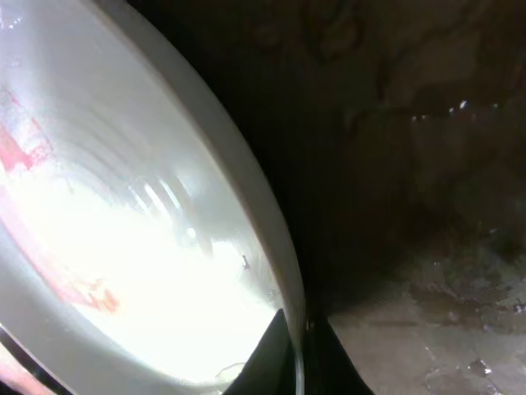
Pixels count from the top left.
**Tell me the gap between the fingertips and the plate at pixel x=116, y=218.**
8.8 centimeters

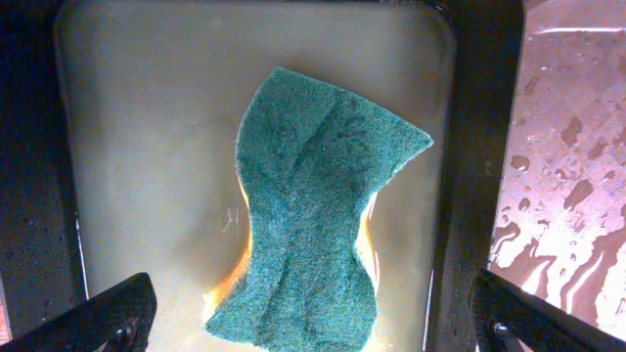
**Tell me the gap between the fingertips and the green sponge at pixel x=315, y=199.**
3.9 centimeters

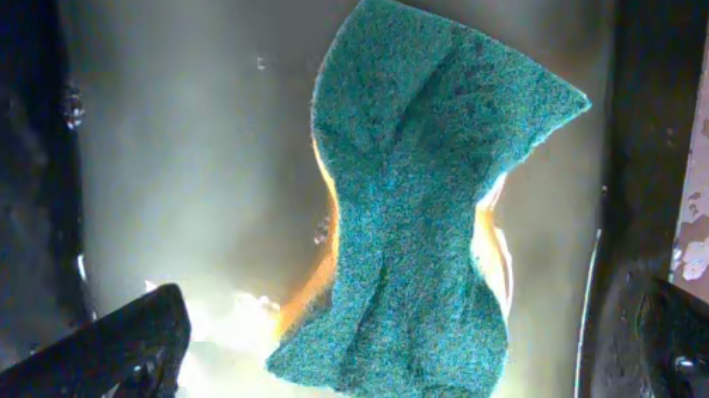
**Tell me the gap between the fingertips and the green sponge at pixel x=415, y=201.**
3.7 centimeters

